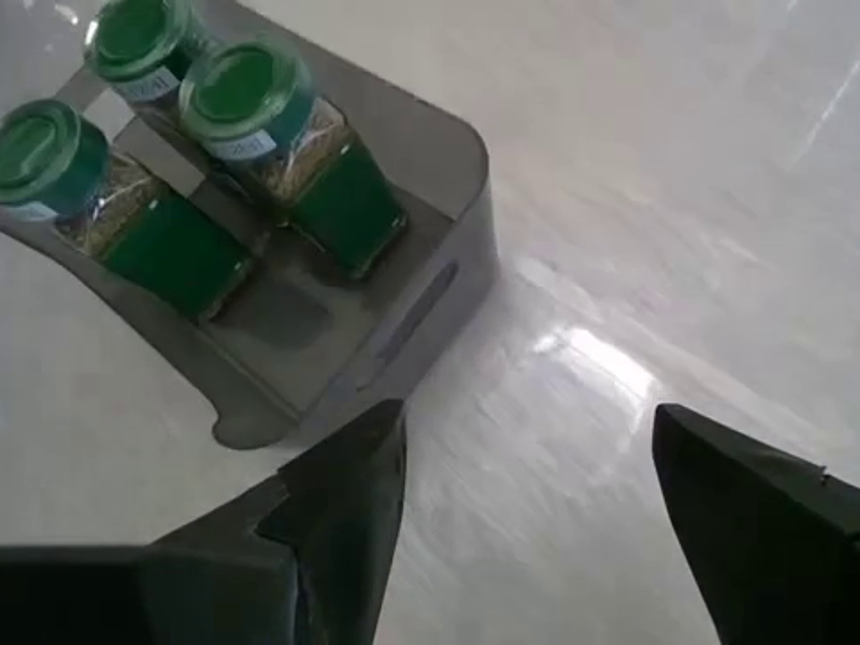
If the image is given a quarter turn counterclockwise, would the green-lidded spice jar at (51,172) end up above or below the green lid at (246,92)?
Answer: Below.
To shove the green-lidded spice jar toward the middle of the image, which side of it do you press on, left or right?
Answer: Left.
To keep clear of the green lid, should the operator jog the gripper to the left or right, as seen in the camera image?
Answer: Right.
